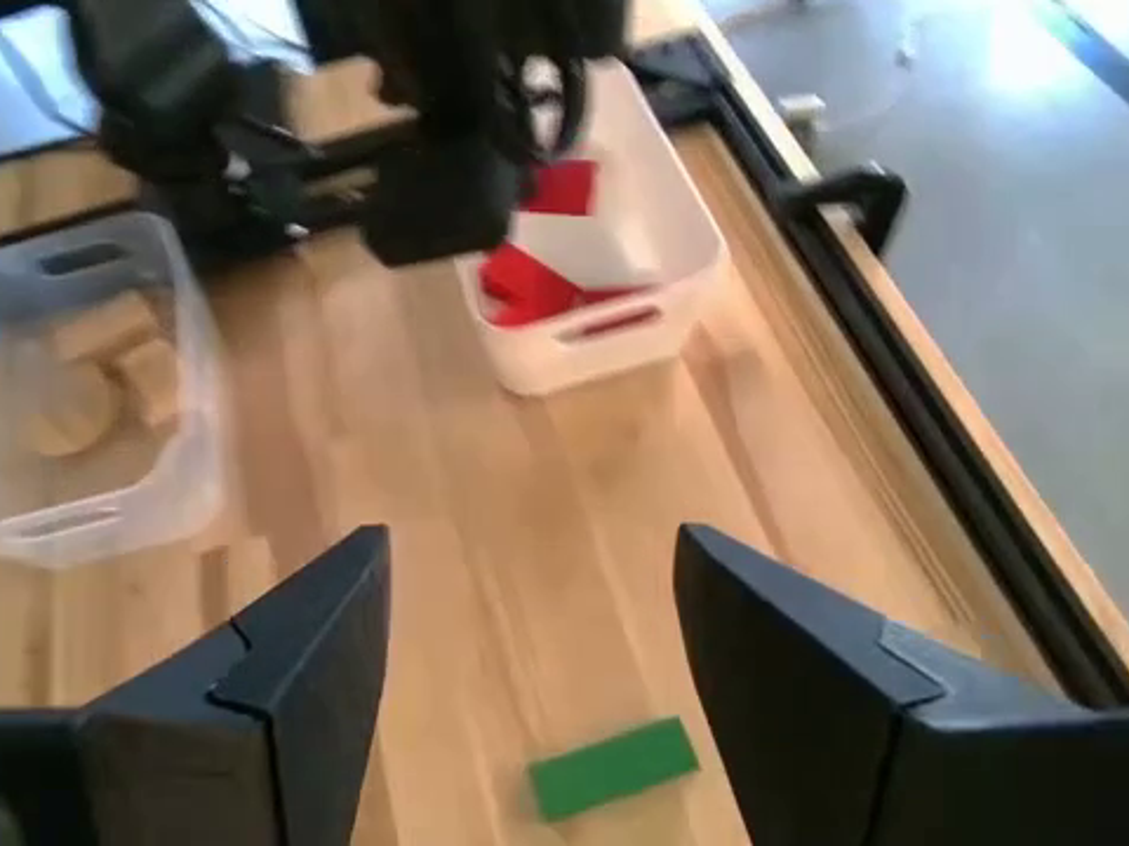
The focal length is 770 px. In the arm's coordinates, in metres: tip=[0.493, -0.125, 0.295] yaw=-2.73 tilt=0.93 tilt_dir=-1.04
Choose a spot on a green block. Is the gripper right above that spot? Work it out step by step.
Green block: at (617, 764)
Where the gripper would land: (585, 790)
Error right in the image ≈ 0.016 m
Error up in the image ≈ 0.011 m
Image right, in the arm's axes = (cos(yaw), sin(yaw)) = (cos(-2.73), sin(-2.73)) = (-0.916, -0.400)
Image up, in the arm's axes = (-sin(yaw), cos(yaw)) = (0.400, -0.916)
Move = error right × image right + error up × image up = 0.016 × (-0.916, -0.400) + 0.011 × (0.400, -0.916) = (-0.010, -0.016) m
Goal = tip + move = (0.493, -0.125) + (-0.010, -0.016) = (0.483, -0.141) m
Distance to move = √((-0.010)² + (-0.016)²) = 0.019 m
Lined up (within 0.02 m)? 0.019 < 0.02, so yes
